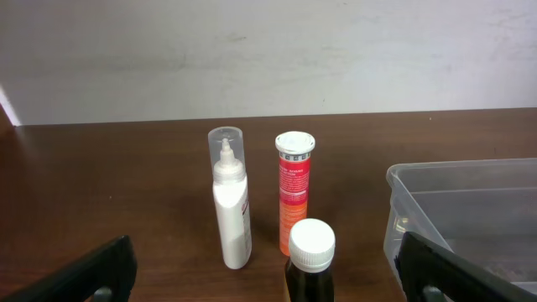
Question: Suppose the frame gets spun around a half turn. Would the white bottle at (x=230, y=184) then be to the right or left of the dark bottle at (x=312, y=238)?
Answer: Right

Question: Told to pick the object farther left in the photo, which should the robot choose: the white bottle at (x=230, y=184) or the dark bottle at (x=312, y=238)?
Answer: The white bottle

